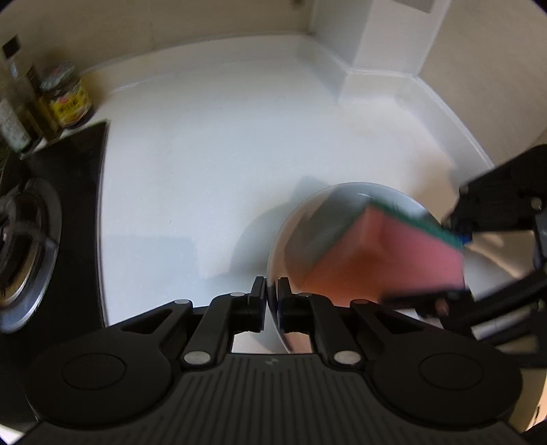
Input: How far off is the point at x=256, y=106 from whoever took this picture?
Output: 32.5 centimeters
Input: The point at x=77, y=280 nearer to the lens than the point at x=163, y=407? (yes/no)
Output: No
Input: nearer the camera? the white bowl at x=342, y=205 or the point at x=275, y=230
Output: The white bowl at x=342, y=205
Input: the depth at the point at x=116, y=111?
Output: 30.1 centimeters
